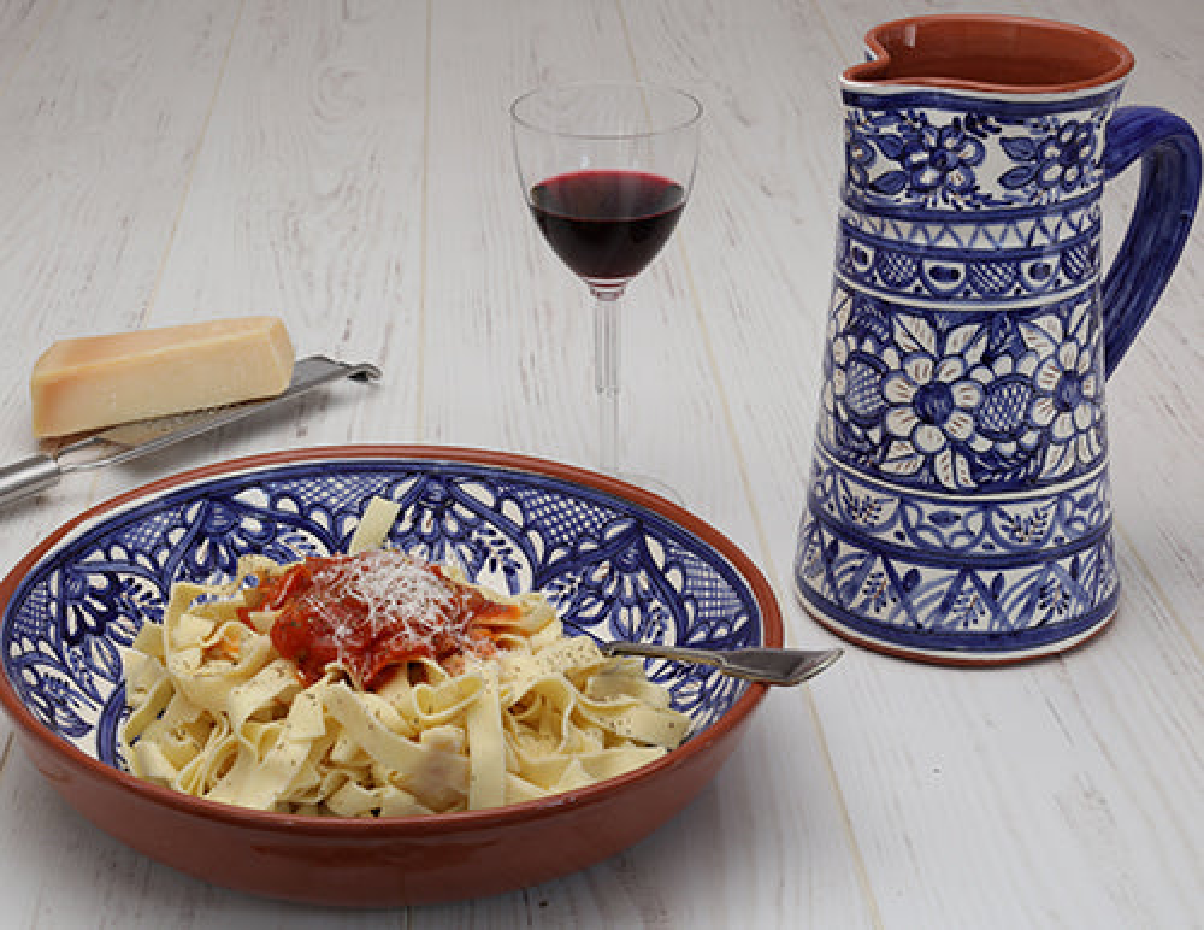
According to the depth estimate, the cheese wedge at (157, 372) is 46.6 inches from the camera.
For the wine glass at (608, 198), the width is 2.7 inches.
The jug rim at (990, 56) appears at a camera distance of 39.3 inches.
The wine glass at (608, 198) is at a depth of 42.1 inches.
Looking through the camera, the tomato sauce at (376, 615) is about 35.8 inches away.
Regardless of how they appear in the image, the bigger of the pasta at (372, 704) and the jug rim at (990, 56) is the pasta.
